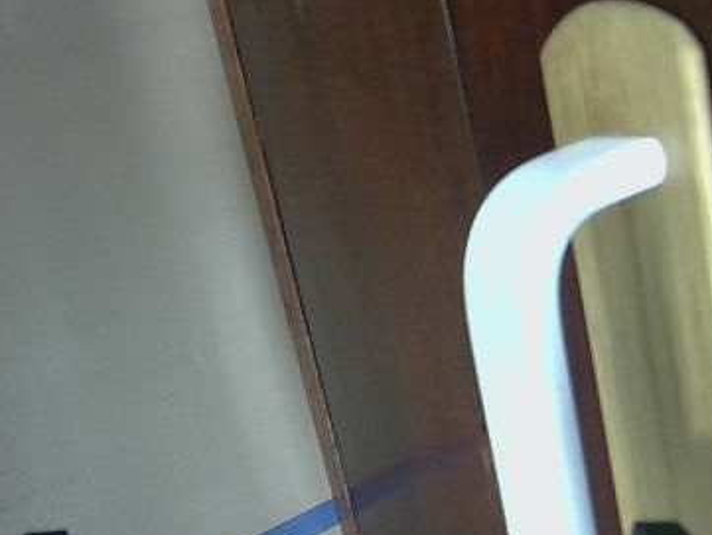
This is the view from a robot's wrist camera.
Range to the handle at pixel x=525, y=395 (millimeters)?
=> 136
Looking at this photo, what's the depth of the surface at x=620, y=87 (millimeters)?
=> 141
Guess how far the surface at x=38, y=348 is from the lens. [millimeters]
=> 257
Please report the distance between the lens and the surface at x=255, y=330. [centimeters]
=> 29.2
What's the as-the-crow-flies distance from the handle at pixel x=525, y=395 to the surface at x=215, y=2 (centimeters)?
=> 17.5
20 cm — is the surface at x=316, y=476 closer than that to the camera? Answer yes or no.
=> no
